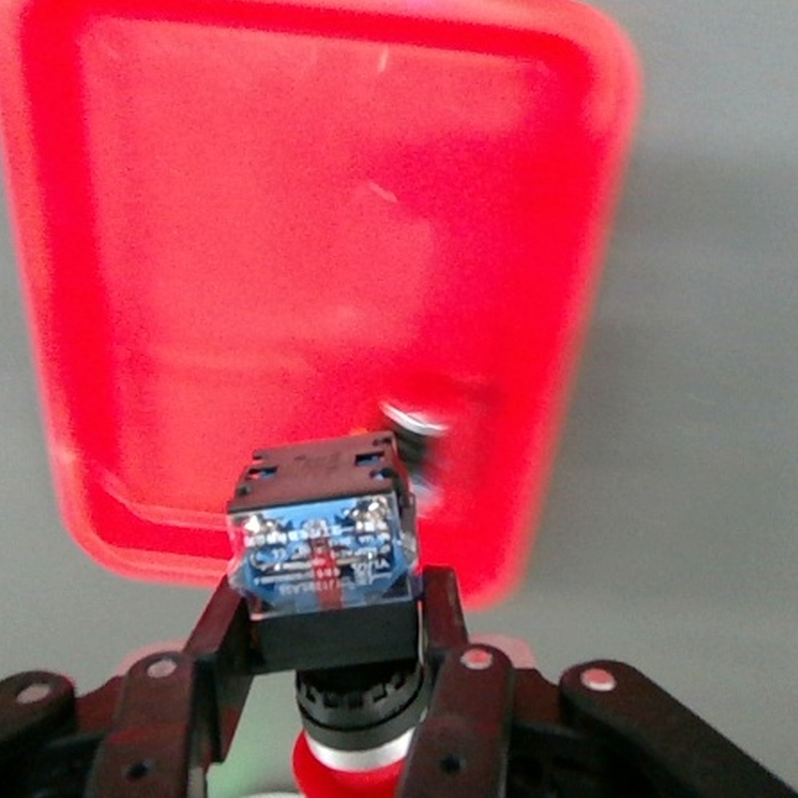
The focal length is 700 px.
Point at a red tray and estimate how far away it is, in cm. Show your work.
Position in the image: (312, 194)
Opposite edges: (17, 248), (586, 314)
Span in pixels = √((586 - 17)² + (314 - 248)²) = 573 px
Real span ≈ 27.2 cm
Depth = focal length · real span / span in pixels = 700 · 27.2 / 573 = 33.2 cm
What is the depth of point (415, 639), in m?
0.139
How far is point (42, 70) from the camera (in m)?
0.296
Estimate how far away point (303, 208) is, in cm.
33.5
